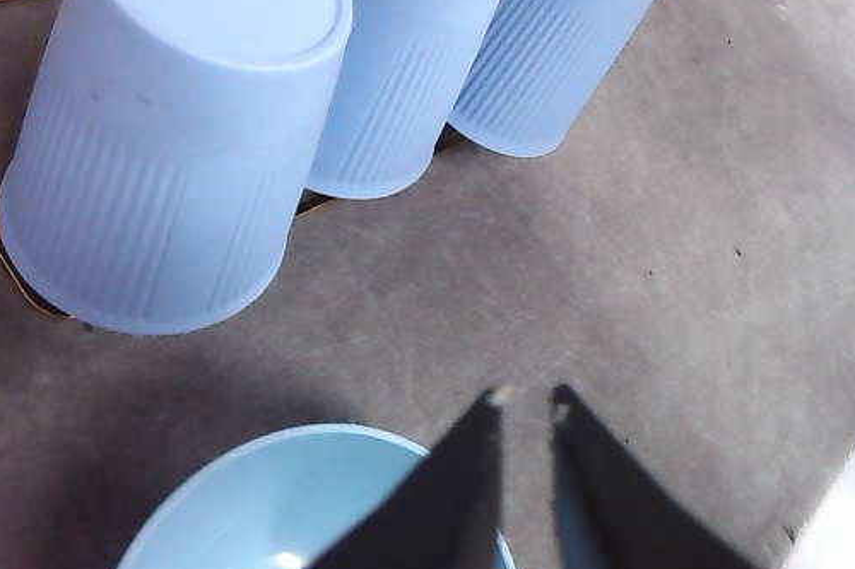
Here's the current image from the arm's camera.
**So how far away from us is the bowl located at (294, 552) in this picture? Tell me briefly.**
Somewhere near 25.4 cm.

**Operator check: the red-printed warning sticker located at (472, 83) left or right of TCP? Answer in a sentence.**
No red-printed warning sticker in view, so I can't say.

